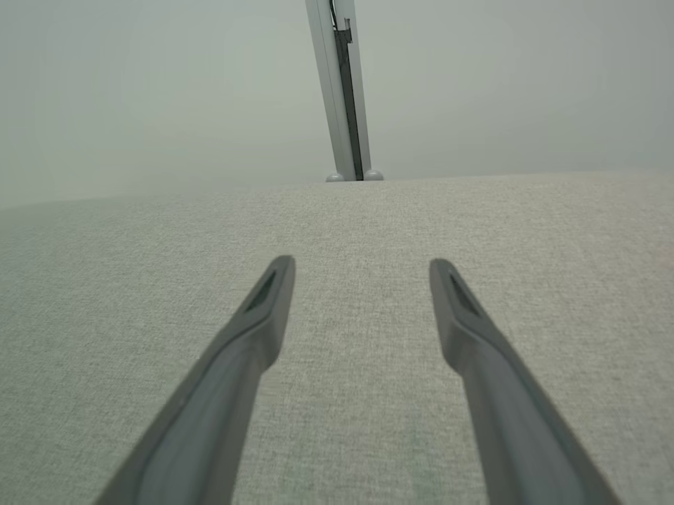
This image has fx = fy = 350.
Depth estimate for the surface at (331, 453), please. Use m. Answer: 0.150 meters
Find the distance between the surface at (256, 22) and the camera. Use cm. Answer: 55.9 centimeters
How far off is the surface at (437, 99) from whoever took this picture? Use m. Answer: 0.579 meters
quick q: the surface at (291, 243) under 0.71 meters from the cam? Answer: yes
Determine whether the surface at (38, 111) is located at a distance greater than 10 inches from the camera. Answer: yes
